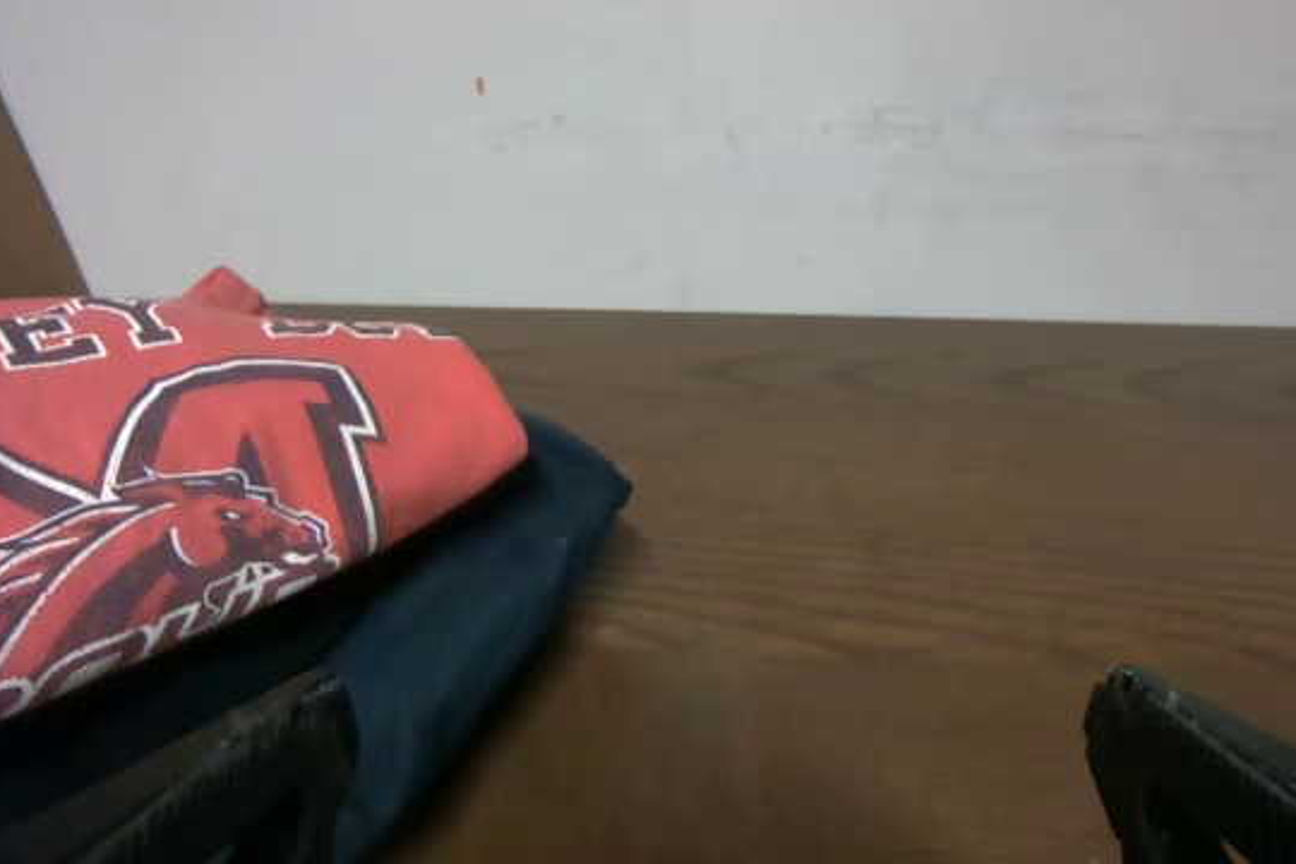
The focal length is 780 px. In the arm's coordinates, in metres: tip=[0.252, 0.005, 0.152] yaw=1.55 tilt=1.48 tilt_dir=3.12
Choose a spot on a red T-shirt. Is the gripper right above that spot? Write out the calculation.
Red T-shirt: pixel (210, 445)
Going straight down, the gripper lands: below the picture
Error right in the picture ≈ -0.133 m
Error up in the picture ≈ 0.106 m
Picture right, in the arm's axes = (cos(yaw), sin(yaw)) = (cos(1.55), sin(1.55)) = (0.021, 1.000)
Picture up, in the arm's axes = (-sin(yaw), cos(yaw)) = (-1.000, 0.021)
Move = error right * picture right + error up * picture up = -0.133 * (0.021, 1.000) + 0.106 * (-1.000, 0.021) = (-0.109, -0.131) m
Goal = tip + move = (0.252, 0.005) + (-0.109, -0.131) = (0.143, -0.126) m
Length of the move = sqrt((-0.109)^2 + (-0.131)^2) = 0.170 m
Lined up (within 0.02 m)? 0.170 >= 0.02, so no
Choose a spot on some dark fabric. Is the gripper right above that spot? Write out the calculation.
Dark fabric: pixel (440, 639)
Going straight down, the gripper lands: below the picture
Error right in the picture ≈ -0.087 m
Error up in the picture ≈ 0.113 m
Picture right, in the arm's axes = (cos(yaw), sin(yaw)) = (cos(1.55), sin(1.55)) = (0.021, 1.000)
Picture up, in the arm's axes = (-sin(yaw), cos(yaw)) = (-1.000, 0.021)
Move = error right * picture right + error up * picture up = -0.087 * (0.021, 1.000) + 0.113 * (-1.000, 0.021) = (-0.115, -0.085) m
Goal = tip + move = (0.252, 0.005) + (-0.115, -0.085) = (0.137, -0.080) m
Length of the move = sqrt((-0.115)^2 + (-0.085)^2) = 0.143 m
Lined up (within 0.02 m)? 0.143 >= 0.02, so no
